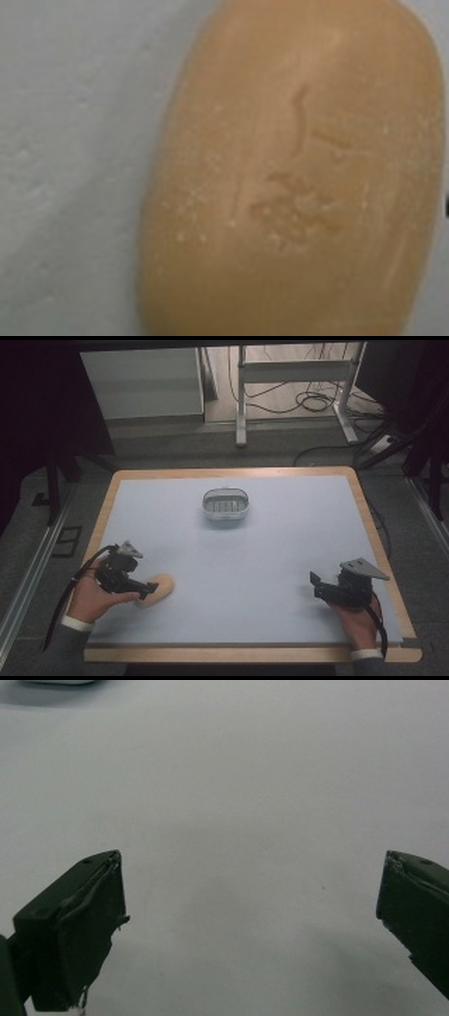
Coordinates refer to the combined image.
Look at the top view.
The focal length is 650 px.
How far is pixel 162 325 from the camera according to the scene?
12.8 cm

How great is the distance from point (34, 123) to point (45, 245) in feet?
0.094

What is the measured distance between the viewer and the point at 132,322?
14.5cm

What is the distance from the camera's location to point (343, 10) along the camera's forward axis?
5.28 inches

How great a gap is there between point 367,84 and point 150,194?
1.92 inches

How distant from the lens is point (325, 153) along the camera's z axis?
12.7 centimetres

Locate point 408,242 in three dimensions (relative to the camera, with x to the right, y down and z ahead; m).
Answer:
(0.035, 0.014, 0.129)

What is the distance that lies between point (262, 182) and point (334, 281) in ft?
0.074

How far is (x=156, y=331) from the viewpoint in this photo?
0.129 meters

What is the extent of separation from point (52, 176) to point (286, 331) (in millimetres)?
63

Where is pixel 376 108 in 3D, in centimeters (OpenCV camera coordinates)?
(3.0, -1.2, 12.9)

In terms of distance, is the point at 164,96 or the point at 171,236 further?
the point at 164,96

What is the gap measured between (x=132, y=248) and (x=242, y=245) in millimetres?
34

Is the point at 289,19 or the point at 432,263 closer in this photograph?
the point at 289,19

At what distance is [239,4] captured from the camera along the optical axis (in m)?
0.137

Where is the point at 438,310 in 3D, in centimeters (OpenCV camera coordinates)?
(4.8, 3.2, 15.2)

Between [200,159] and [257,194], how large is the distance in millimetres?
13

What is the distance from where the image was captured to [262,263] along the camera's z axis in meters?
0.124

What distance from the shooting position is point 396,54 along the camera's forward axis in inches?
5.24

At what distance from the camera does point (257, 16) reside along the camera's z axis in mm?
134
